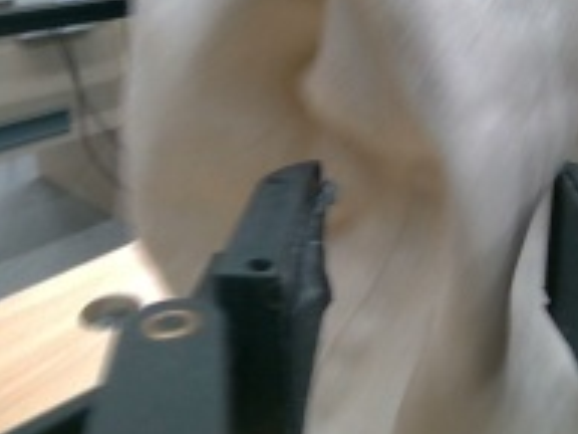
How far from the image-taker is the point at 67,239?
1.790m

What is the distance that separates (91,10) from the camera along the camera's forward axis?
1429mm

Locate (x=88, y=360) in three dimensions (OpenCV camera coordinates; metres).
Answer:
(-0.148, 0.107, 0.521)

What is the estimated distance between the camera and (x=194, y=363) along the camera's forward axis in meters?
0.067

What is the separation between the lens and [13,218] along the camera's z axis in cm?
190.7

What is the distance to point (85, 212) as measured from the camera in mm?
1925

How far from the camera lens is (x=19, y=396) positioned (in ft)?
1.610

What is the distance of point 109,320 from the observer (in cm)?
56.3

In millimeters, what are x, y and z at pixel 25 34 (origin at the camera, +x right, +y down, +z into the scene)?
(-519, -365, 1346)

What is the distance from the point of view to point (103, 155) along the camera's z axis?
1.758m

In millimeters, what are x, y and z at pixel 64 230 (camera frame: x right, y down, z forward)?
(-593, 33, 1840)

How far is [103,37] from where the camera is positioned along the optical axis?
1.517 metres
